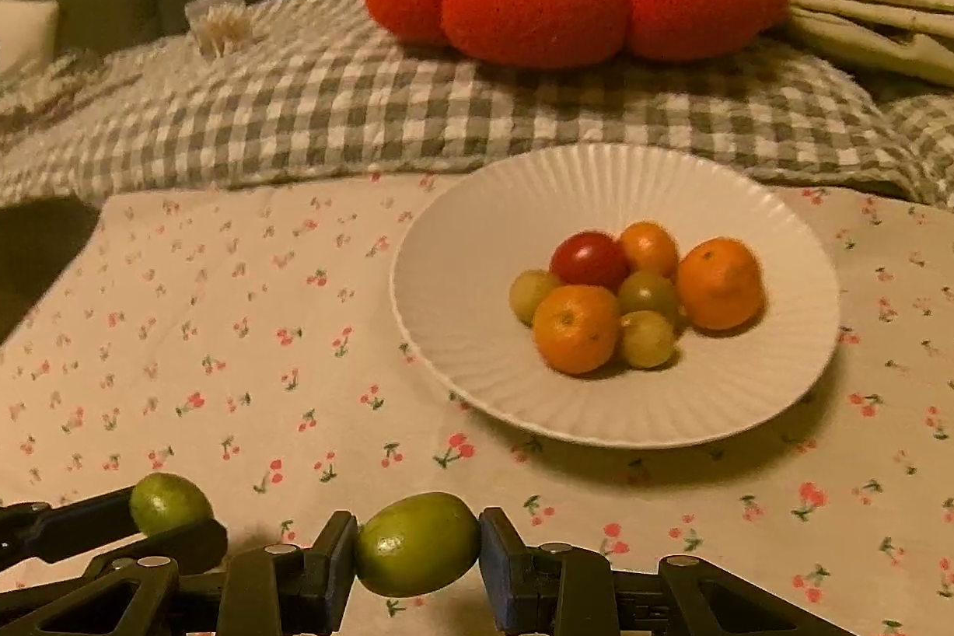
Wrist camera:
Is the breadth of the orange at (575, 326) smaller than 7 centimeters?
Yes
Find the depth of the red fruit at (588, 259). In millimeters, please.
~260 millimeters
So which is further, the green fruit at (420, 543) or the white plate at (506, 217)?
The white plate
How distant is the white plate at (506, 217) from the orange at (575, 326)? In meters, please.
~0.106 meters
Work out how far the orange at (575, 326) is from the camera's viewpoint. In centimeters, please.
~22.2 centimeters
